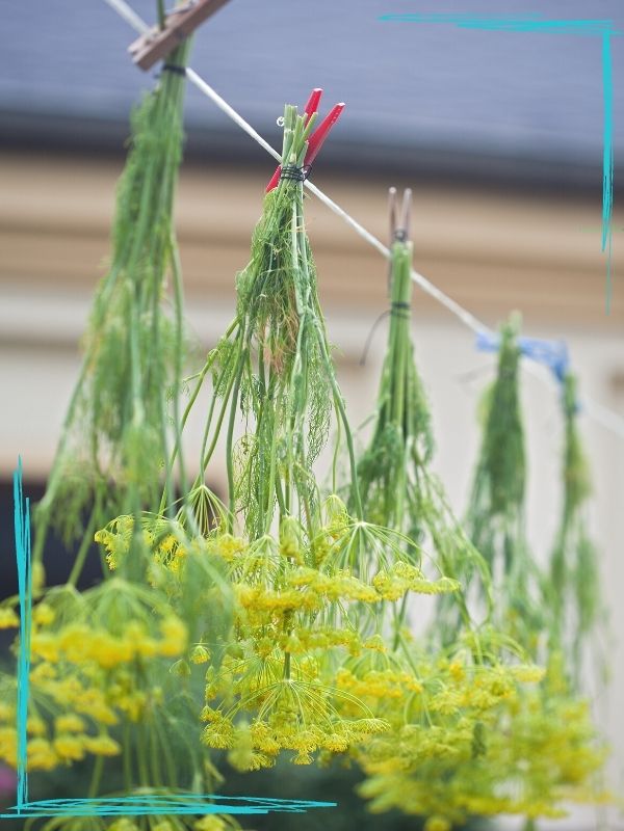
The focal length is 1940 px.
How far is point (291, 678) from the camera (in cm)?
132.3
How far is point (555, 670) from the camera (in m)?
1.957
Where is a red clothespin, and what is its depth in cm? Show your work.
Position in the image: (315, 135)
Opposite edges: (267, 192), (336, 104)
Size in the image = sqrt((336 - 267)^2 + (192 - 104)^2) = 112 px
True size: about 7.9 cm
Distance from the camera = focal length * true size / size in the image = 1940 * 7.9 / 112 = 136.8 cm
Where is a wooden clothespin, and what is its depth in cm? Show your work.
Position in the image: (401, 218)
Opposite edges: (395, 188), (399, 241)
Size in the image = sqrt((399 - 395)^2 + (241 - 188)^2) = 53 px
True size: about 4.6 cm
Distance from the camera = focal length * true size / size in the image = 1940 * 4.6 / 53 = 168.4 cm
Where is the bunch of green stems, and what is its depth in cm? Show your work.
Position in the image: (126, 344)
Opposite edges: (72, 581), (184, 41)
Size in the image = sqrt((184 - 72)^2 + (581 - 41)^2) = 551 px
True size: about 34.5 cm
Distance from the camera = focal length * true size / size in the image = 1940 * 34.5 / 551 = 121.5 cm
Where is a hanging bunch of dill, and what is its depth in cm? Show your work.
Position in the image: (286, 511)
Opposite edges: (286, 111), (296, 760)
Size in the image = sqrt((296 - 286)^2 + (760 - 111)^2) = 649 px
True size: about 44.3 cm
Distance from the camera = focal length * true size / size in the image = 1940 * 44.3 / 649 = 132.4 cm
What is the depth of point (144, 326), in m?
1.208
